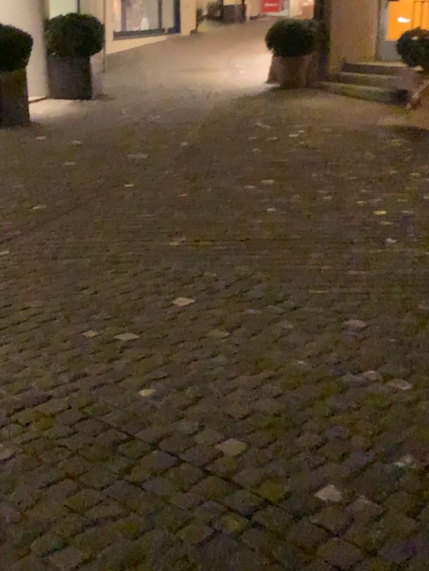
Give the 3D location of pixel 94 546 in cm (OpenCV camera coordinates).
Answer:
(-32, 69, 211)

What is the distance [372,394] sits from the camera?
2.99m

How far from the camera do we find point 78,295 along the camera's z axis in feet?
13.0

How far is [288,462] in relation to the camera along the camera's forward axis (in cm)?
253

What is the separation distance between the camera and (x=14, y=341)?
3.42m

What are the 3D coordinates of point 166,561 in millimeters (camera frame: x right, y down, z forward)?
(-124, 716, 2062)

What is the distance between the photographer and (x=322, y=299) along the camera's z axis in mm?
3952

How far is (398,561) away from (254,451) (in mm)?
634

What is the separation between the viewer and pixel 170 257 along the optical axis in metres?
4.58

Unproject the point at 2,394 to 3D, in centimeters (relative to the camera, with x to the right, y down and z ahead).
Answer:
(-79, 41, 294)

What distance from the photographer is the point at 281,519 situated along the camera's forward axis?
7.37ft

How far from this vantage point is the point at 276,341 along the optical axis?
3447 mm

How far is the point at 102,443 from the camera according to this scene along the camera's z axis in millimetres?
2618
